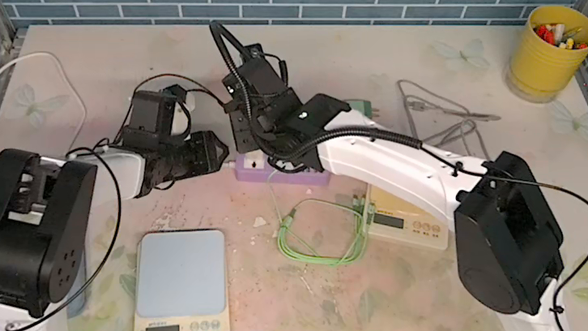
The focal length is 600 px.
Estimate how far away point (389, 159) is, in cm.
60.8
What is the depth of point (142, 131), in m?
0.820
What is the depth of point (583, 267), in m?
0.568
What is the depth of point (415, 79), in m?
1.162
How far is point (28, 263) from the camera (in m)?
0.514
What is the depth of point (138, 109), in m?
0.823
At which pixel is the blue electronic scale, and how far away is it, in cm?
(181, 307), 85.6 cm
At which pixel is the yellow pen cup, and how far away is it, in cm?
(554, 45), 101.4 cm
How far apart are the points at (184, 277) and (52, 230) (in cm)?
39.2
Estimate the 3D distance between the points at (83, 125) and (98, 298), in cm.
32.2
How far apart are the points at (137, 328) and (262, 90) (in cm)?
39.6
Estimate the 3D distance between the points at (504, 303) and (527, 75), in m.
0.625
